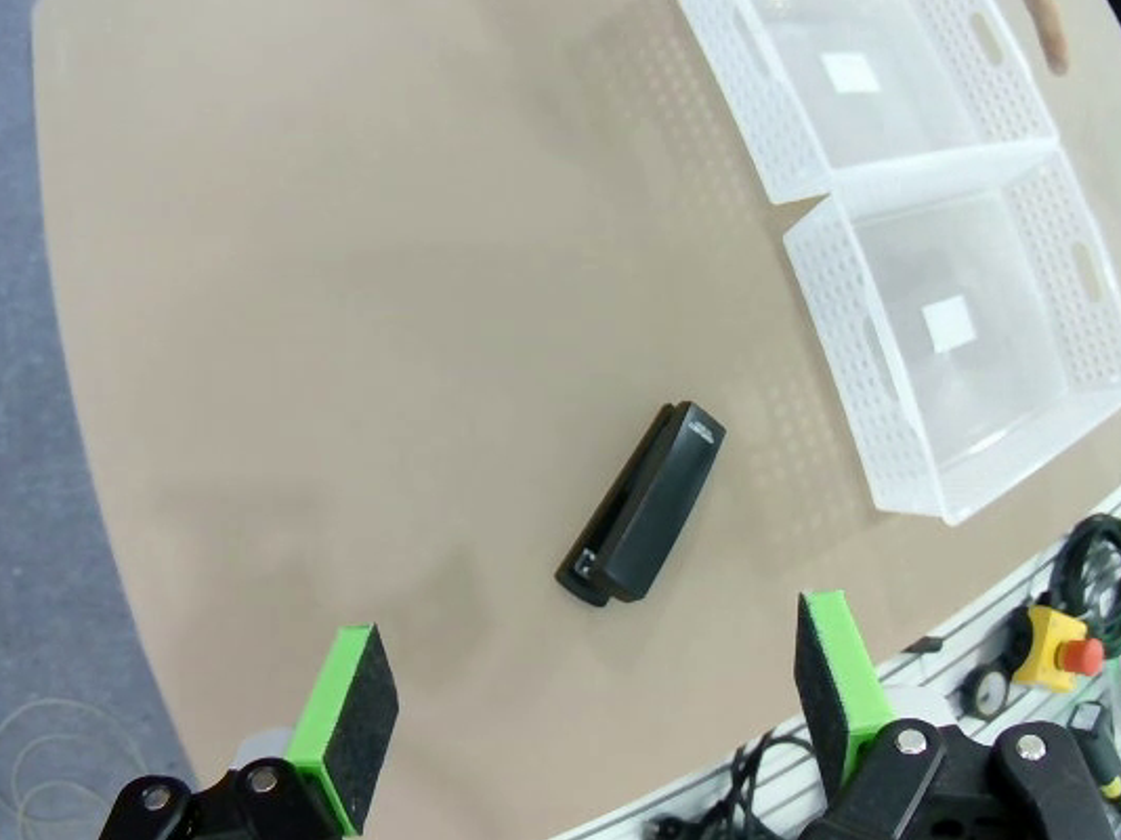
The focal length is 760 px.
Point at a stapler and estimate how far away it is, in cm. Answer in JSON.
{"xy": [645, 505], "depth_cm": 37.7}
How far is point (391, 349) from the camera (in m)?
0.402
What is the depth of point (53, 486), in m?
1.106
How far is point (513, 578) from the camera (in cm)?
40.1
